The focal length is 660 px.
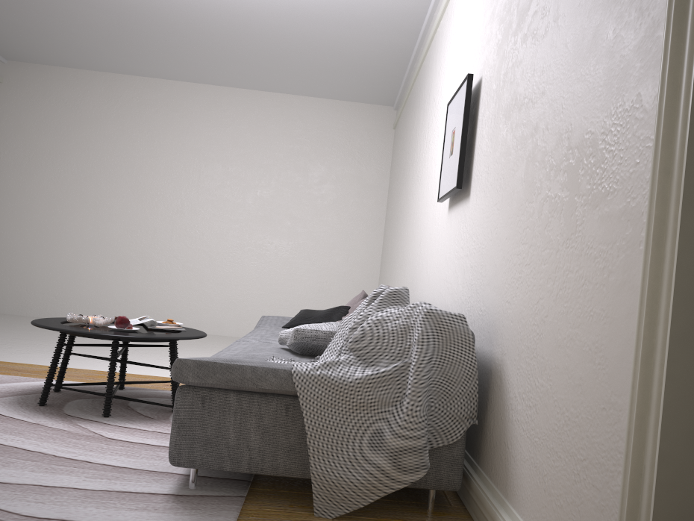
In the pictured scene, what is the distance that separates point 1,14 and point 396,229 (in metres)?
4.62

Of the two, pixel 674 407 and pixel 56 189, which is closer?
pixel 674 407

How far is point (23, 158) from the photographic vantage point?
8575 millimetres

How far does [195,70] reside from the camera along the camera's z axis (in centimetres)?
812

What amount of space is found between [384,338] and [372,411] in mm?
276

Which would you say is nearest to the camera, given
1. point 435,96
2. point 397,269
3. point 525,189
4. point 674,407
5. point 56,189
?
point 674,407

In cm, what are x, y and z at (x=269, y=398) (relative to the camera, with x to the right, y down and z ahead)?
(-28, 50, 239)

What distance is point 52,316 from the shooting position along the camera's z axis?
851cm

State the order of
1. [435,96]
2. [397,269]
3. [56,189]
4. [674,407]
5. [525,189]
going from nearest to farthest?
[674,407] < [525,189] < [435,96] < [397,269] < [56,189]

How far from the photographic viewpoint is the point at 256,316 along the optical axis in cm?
858

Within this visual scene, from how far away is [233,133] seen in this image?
865cm

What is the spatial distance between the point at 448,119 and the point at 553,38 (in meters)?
1.60

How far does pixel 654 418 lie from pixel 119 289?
812 centimetres

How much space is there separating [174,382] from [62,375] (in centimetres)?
74

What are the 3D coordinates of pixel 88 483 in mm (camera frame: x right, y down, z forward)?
(-926, 799, 2387)

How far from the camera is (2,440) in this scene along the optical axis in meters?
2.83

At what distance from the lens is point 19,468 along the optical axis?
2480mm

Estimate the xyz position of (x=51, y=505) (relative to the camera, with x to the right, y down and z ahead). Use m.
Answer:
(-0.95, 0.79, 2.14)

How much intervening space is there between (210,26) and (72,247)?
362 centimetres

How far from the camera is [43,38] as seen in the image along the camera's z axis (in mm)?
7560

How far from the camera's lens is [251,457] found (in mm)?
2377

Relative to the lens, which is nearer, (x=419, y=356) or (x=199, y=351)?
(x=419, y=356)

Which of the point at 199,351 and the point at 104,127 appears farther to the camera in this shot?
the point at 104,127
